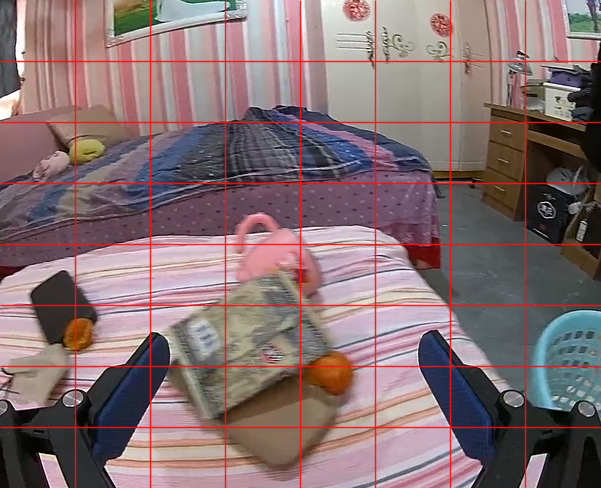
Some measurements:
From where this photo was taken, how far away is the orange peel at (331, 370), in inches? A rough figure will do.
9 inches

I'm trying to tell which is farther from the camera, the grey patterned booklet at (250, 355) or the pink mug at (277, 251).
the pink mug

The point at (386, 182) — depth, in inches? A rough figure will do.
35 inches

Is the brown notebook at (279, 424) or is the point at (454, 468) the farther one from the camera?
the brown notebook at (279, 424)

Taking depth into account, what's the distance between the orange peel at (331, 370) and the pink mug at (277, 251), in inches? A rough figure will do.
5 inches

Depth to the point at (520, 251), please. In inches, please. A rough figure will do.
53 inches

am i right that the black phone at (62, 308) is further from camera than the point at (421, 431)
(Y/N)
Y

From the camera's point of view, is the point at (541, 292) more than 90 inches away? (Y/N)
N

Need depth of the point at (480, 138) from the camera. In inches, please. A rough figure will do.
91 inches

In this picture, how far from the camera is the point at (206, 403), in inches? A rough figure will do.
8 inches

